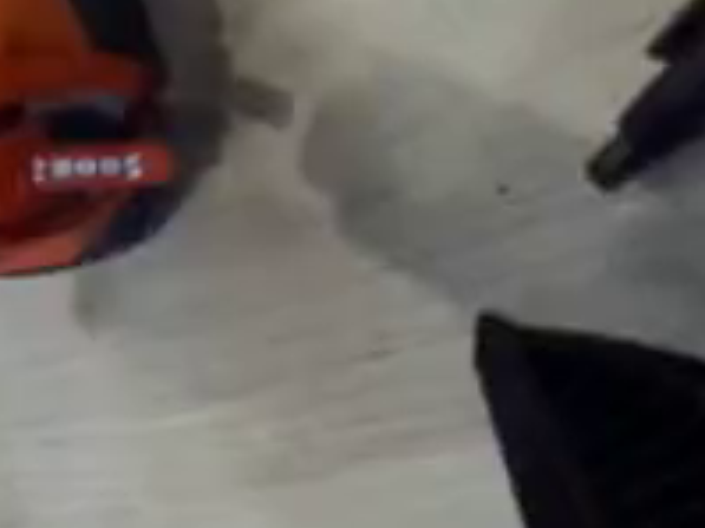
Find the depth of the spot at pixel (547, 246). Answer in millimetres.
approximately 229 mm
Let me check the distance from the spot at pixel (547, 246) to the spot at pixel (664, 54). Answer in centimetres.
approximately 4.2 cm
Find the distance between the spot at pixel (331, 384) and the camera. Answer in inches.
approximately 10.7 in
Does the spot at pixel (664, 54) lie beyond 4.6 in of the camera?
yes
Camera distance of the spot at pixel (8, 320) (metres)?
approximately 0.344 m
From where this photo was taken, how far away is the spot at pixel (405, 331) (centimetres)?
approximately 25.5 cm
